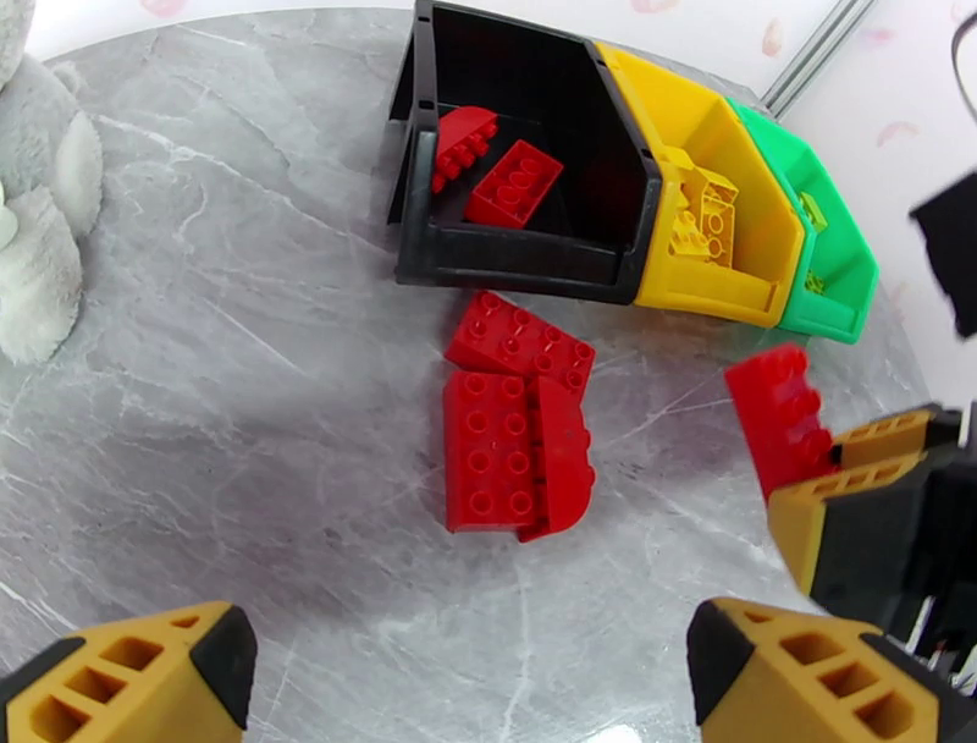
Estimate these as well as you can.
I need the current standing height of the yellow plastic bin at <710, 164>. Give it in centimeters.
8.0 cm

